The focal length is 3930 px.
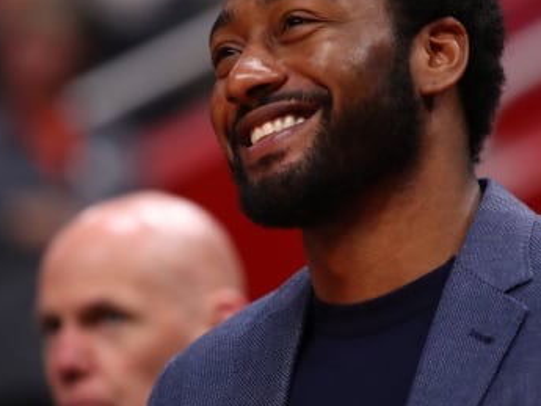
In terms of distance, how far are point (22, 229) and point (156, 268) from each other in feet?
15.8

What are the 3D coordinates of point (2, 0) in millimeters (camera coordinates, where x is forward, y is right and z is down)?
(14799, -1009, -762)

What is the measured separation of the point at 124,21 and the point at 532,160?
2674 mm

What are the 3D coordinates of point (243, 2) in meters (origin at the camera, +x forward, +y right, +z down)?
(4.99, -0.03, -0.25)

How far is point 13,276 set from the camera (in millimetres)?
12277

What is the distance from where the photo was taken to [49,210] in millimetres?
12278

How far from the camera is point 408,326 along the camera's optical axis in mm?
4841

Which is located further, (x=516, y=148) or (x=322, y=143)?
(x=516, y=148)

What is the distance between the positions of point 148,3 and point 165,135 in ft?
4.50

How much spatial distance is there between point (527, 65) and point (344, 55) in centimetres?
860

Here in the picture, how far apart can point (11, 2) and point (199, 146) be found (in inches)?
52.4

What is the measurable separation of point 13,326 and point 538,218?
721 cm

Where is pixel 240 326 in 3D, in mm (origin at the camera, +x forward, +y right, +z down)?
(5293, -40, 167)

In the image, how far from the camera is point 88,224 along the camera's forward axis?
7.68m

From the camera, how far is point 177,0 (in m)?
14.8

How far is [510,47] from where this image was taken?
1342 cm

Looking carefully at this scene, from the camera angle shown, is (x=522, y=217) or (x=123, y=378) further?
(x=123, y=378)

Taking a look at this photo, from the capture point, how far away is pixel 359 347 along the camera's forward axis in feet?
16.1

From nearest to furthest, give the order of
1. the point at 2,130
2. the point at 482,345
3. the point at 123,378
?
the point at 482,345 → the point at 123,378 → the point at 2,130

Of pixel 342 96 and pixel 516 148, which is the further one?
pixel 516 148

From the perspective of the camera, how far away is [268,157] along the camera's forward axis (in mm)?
4828

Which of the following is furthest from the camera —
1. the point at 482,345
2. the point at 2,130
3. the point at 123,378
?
the point at 2,130

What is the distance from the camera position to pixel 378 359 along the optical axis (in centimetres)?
484
